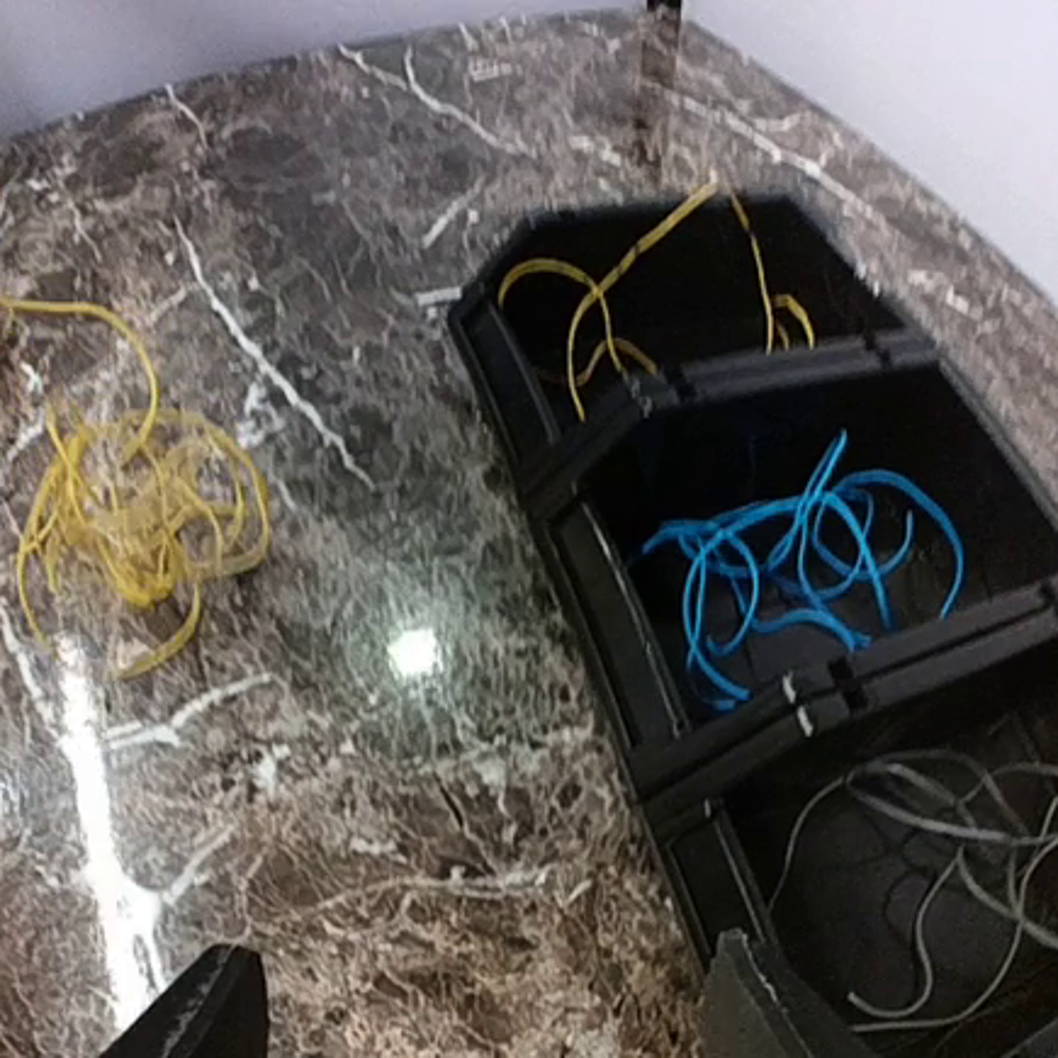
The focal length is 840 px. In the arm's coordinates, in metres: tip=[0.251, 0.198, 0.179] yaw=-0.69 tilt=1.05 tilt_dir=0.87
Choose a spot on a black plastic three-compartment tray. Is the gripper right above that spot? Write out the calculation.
Black plastic three-compartment tray: pixel (730, 429)
Spot straight below the gripper: (477, 1041)
Error right in the picture: about 0.091 m
Error up in the picture: about 0.197 m
Picture right, in the arm's axes = (cos(yaw), sin(yaw)) = (cos(-0.69), sin(-0.69)) = (0.771, -0.637)
Picture up, in the arm's axes = (-sin(yaw), cos(yaw)) = (0.637, 0.771)
Move = error right * picture right + error up * picture up = 0.091 * (0.771, -0.637) + 0.197 * (0.637, 0.771) = (0.196, 0.094) m
Goal = tip + move = (0.251, 0.198) + (0.196, 0.094) = (0.447, 0.292) m
Distance to move = sqrt(0.196^2 + 0.094^2) = 0.217 m
Lined up (within 0.02 m)? 0.217 >= 0.02, so no
